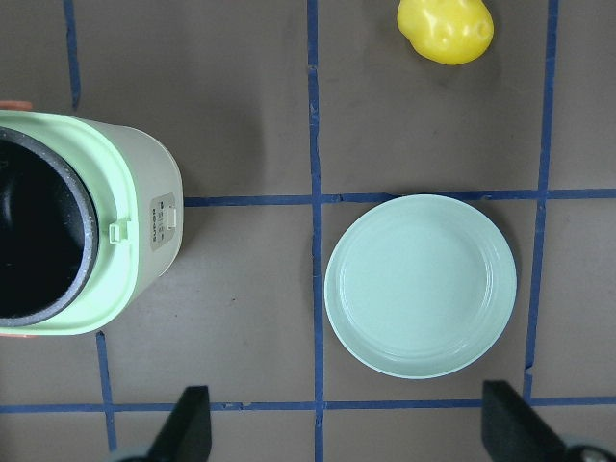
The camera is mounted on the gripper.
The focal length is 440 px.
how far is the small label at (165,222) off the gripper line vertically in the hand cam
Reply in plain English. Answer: Shift 4.5 cm up to line up.
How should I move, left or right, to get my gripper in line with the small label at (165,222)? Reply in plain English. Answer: Looks like left.
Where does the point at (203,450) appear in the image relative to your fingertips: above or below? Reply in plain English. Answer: The point at (203,450) appears below the fingertips in the image.
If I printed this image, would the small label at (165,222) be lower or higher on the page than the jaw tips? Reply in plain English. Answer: In the image, the small label at (165,222) appears higher than the jaw tips.
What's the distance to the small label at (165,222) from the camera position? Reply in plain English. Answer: 38.2 cm from the camera.
